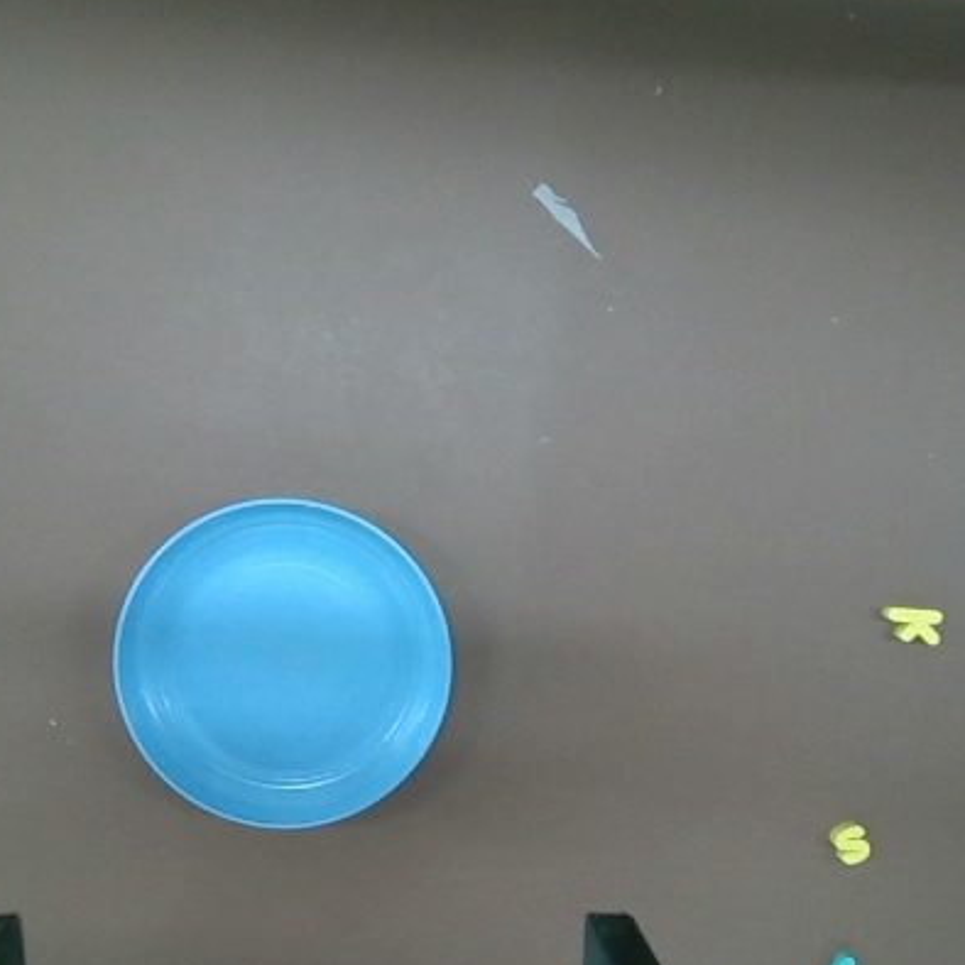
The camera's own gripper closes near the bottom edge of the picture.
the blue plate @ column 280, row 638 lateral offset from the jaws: 1.7 inches to the left.
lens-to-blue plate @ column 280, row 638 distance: 22.6 inches.
